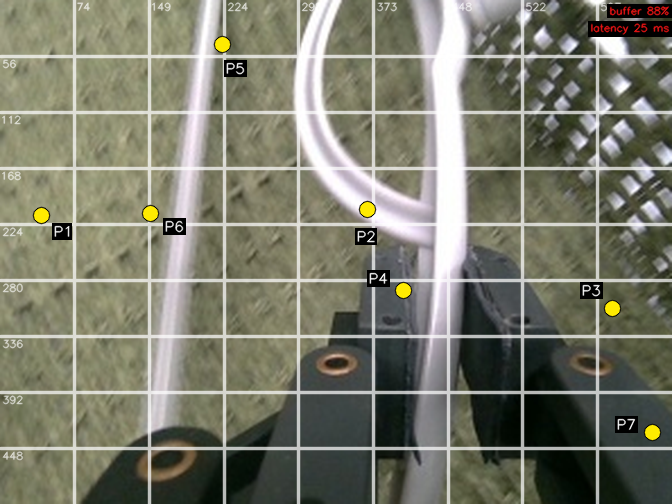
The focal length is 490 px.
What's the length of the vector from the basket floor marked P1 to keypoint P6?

41 mm

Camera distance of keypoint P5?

229 mm

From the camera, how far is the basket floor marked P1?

204 mm

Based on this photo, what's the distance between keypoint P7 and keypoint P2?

57 mm

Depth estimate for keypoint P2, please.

92 mm

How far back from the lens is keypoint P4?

82 mm

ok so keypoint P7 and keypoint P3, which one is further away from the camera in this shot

Keypoint P3

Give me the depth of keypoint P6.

203 mm

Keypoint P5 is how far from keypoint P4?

188 mm

